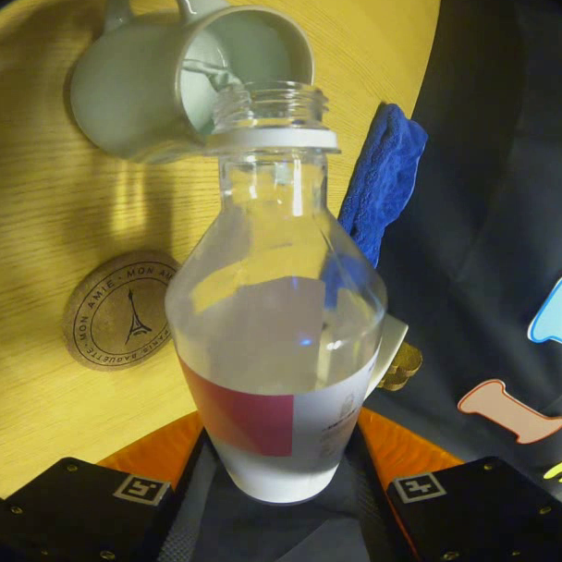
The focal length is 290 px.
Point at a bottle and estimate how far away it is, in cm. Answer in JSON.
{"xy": [274, 291], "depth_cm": 6.7}
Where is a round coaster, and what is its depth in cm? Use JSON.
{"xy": [115, 314], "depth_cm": 17.7}
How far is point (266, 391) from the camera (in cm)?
6.9
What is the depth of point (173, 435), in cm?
10.7
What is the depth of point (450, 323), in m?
0.465
